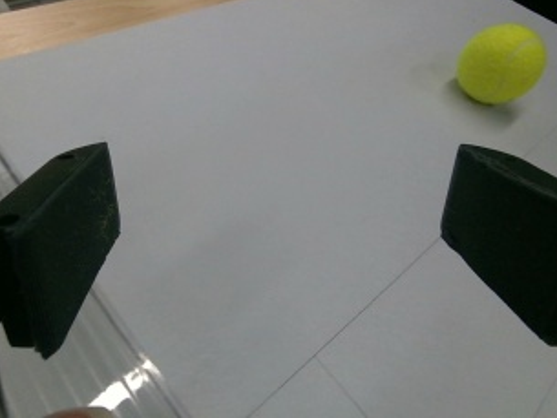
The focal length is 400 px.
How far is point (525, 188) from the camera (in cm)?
7.5
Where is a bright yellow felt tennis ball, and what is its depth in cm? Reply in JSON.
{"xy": [501, 64], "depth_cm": 32.1}
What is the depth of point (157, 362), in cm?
18.2
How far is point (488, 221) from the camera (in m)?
0.084
